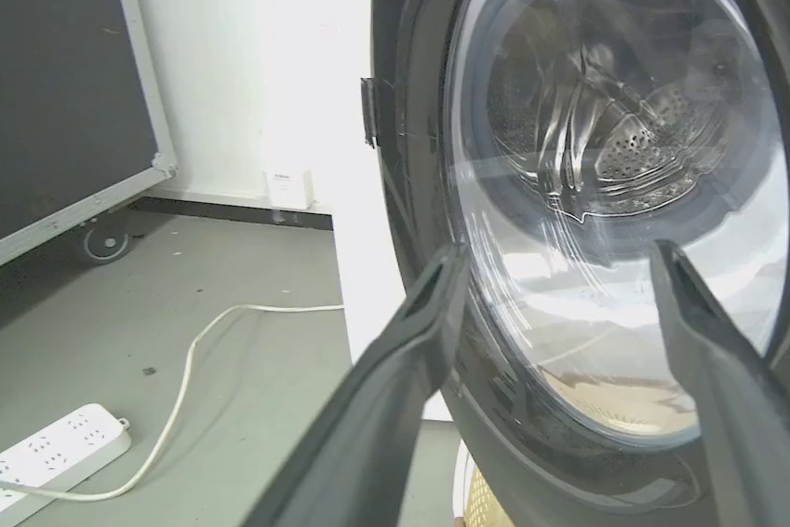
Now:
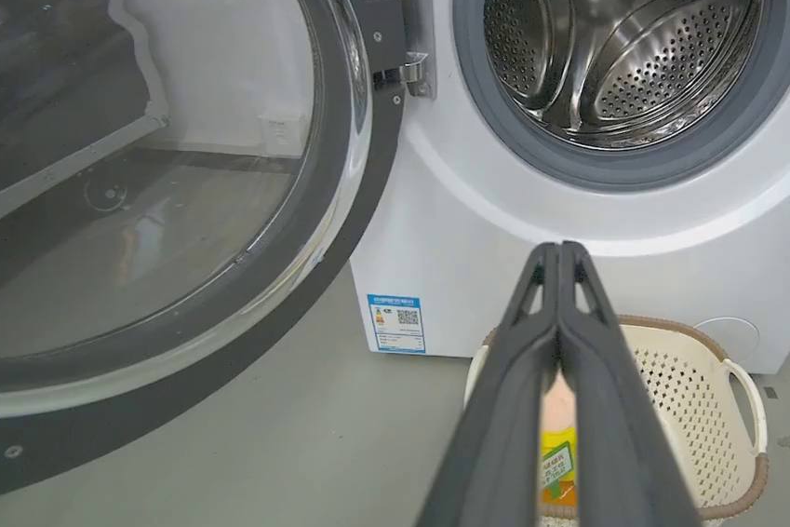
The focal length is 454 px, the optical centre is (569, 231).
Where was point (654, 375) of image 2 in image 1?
hidden
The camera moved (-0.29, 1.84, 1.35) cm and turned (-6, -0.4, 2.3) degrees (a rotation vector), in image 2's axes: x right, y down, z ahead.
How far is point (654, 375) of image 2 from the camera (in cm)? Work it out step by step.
In image 1: hidden, so can't triangulate
Estimated depth ≈ 61.5 cm
